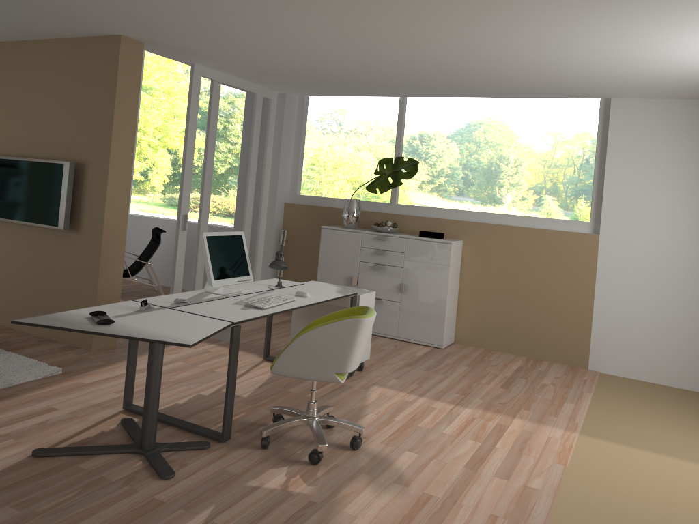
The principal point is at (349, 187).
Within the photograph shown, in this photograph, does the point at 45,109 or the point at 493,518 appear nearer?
the point at 493,518

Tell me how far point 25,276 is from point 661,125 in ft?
19.6

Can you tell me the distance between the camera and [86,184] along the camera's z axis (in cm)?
508

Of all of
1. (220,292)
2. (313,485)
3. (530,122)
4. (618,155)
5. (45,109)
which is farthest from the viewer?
(530,122)

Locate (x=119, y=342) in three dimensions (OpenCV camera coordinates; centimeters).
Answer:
(-202, 136, 527)

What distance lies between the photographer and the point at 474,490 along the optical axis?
3.12m

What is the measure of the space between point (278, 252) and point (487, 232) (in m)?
2.72

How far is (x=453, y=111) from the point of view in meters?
6.63

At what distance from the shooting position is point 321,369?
3362 mm

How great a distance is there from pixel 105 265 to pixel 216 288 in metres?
1.24

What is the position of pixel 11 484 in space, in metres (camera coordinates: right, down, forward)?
(-1.57, 1.37, 2.78)

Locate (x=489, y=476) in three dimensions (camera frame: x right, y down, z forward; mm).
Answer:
(767, 1588, 3302)

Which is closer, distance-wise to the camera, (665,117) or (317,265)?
(665,117)

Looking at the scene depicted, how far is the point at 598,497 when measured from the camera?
3.17 metres

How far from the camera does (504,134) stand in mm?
6361

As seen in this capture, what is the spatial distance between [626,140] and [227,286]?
3.94 metres

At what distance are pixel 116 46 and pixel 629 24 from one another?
12.7 feet

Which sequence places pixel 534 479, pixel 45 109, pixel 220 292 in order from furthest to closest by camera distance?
pixel 45 109 > pixel 220 292 > pixel 534 479

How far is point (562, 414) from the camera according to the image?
443cm

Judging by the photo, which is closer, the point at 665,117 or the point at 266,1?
the point at 266,1

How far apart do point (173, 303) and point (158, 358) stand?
23.7 inches

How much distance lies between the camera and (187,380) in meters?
4.44

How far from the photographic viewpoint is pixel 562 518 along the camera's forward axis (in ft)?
9.60
